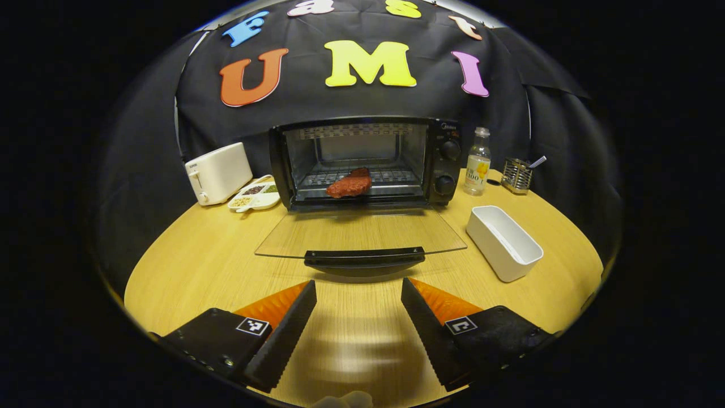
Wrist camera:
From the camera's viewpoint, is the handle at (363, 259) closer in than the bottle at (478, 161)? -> Yes
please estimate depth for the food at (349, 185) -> Close to 28.9 centimetres.
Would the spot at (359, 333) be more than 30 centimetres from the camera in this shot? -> No
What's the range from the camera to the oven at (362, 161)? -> The oven at (362, 161) sits about 46.8 centimetres away.
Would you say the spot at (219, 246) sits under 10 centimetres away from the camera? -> No
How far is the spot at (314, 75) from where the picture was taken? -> About 44.6 centimetres.
